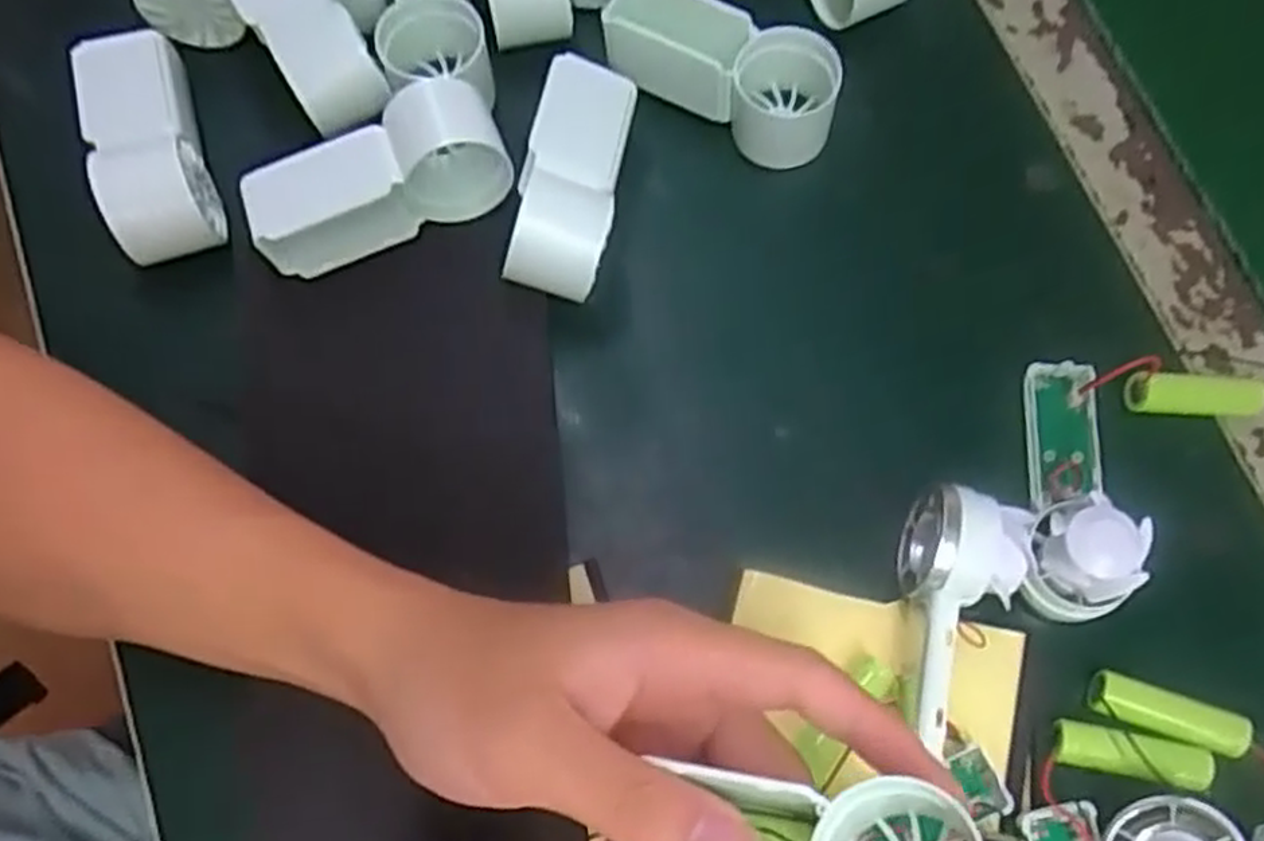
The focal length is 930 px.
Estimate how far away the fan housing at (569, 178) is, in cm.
35.1
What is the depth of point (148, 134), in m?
0.34
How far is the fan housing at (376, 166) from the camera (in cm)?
34.5
